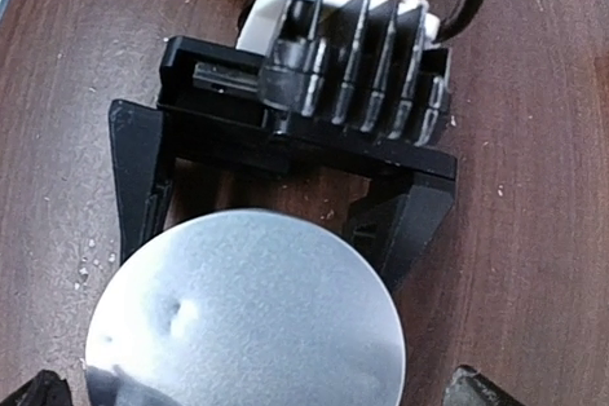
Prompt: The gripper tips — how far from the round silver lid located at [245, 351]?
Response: The round silver lid located at [245, 351] is 1.4 centimetres away.

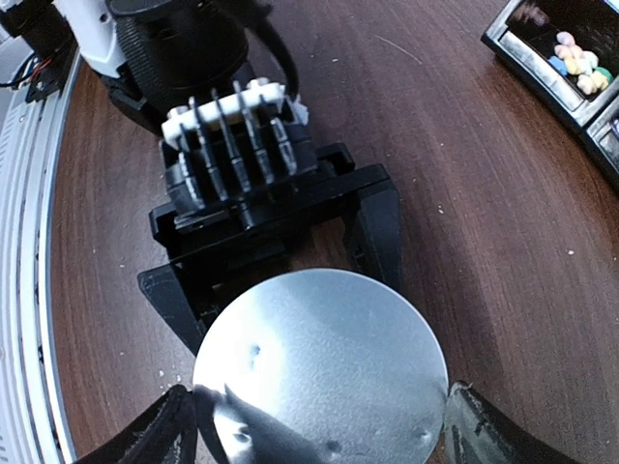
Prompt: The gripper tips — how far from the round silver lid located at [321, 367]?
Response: The round silver lid located at [321, 367] is 1.3 centimetres away.

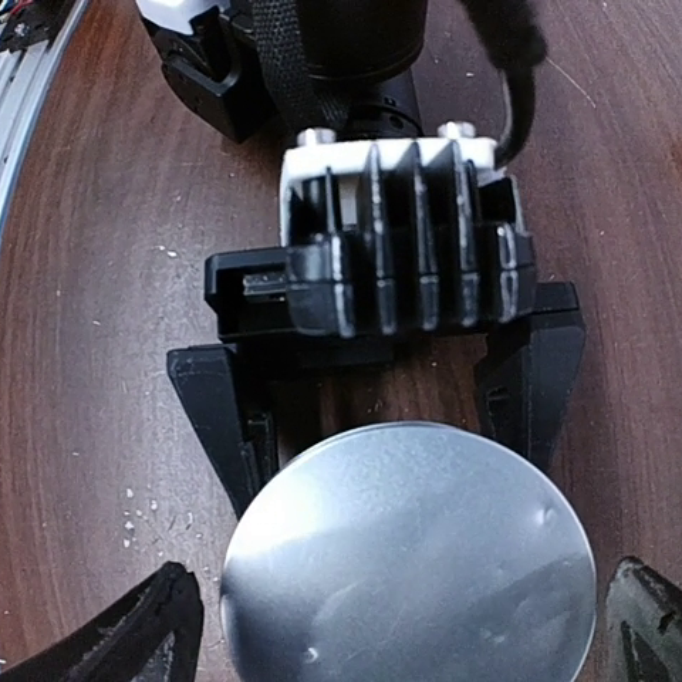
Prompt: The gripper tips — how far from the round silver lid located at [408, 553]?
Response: The round silver lid located at [408, 553] is 1.1 centimetres away.

